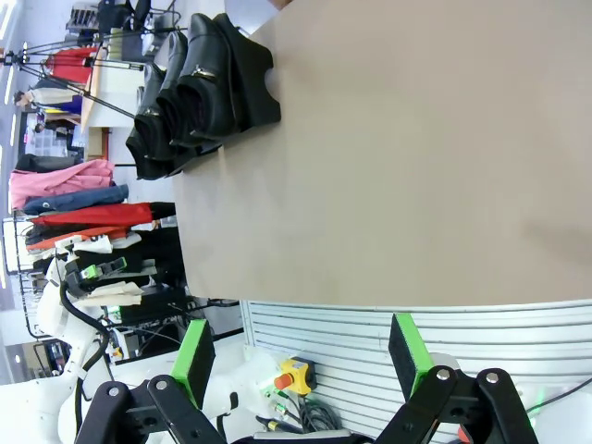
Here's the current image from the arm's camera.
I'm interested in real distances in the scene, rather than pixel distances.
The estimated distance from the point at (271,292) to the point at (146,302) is 2.319 m.
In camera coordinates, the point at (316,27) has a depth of 0.535 m.
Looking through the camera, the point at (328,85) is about 0.537 m away.
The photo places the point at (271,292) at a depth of 0.705 m.
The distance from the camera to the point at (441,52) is 0.384 m.
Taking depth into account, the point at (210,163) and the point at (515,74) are 0.718 m apart.
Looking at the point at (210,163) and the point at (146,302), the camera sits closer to the point at (210,163).
